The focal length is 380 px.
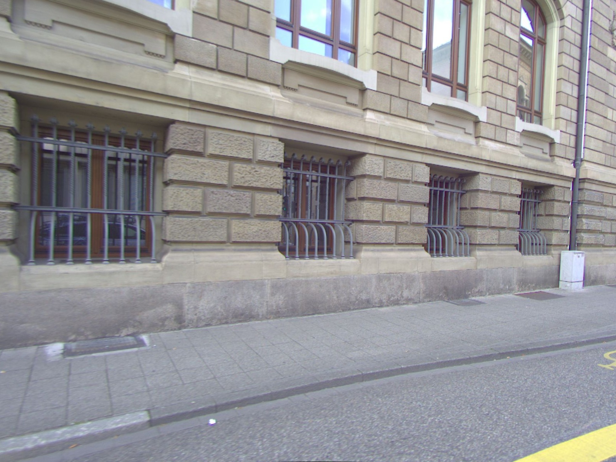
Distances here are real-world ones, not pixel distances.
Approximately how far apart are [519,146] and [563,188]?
6.96 feet

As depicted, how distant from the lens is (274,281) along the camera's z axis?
5.78m

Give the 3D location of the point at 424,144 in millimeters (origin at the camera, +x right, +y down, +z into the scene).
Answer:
(2291, -1639, 7368)

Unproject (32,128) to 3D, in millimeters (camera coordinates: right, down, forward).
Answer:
(-3353, -1195, 4752)

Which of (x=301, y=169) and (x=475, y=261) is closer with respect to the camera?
(x=301, y=169)

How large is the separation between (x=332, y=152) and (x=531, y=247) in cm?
690

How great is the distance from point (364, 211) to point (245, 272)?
244 centimetres

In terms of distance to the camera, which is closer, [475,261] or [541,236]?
[475,261]

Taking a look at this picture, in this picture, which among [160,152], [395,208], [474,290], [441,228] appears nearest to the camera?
[160,152]

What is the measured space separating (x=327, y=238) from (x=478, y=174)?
3.82m

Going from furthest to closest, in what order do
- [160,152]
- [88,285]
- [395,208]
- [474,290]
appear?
[474,290]
[395,208]
[160,152]
[88,285]

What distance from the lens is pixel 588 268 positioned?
10.7 metres

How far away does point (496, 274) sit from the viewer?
8729 millimetres

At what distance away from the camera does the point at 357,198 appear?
683 centimetres

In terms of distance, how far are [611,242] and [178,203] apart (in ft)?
49.9

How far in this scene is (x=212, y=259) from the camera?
529 centimetres

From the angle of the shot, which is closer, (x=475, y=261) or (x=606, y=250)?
(x=475, y=261)

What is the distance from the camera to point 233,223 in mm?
5536

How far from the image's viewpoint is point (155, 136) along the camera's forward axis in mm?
5479

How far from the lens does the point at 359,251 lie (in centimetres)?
665

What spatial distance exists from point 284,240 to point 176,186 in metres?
1.86

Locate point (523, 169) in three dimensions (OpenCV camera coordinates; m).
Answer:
(5.35, -1.47, 9.26)

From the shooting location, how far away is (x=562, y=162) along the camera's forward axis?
33.3 ft
